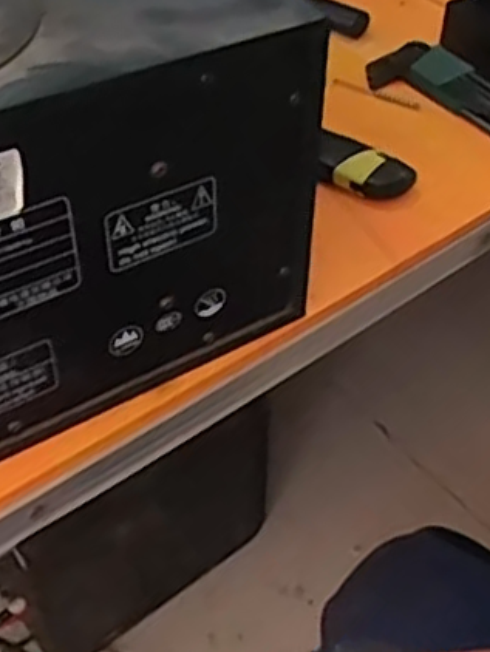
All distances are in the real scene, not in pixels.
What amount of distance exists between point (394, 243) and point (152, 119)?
23.5 cm

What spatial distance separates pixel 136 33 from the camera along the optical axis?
0.37m

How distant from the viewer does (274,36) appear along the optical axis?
381 mm

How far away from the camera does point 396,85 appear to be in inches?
27.10

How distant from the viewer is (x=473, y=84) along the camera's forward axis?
67.2 cm

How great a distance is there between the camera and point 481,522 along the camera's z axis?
1.01 meters

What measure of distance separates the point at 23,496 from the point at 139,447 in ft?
0.21

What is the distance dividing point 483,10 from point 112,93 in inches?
17.18

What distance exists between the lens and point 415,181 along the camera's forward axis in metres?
0.60

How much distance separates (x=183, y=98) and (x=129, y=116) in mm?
25

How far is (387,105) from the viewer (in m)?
0.68

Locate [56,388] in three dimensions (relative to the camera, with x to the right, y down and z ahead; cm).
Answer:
(-8.8, 2.9, 44.8)

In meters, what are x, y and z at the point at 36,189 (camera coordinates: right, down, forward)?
(-0.082, -0.054, 0.367)

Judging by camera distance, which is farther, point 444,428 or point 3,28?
point 444,428

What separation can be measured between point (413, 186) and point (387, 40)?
0.19m

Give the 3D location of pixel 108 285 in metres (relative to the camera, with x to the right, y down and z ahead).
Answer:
(-0.062, -0.019, 0.427)

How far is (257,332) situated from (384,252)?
0.371 feet

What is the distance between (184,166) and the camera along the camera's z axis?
0.41 metres

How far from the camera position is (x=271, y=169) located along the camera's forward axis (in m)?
0.44
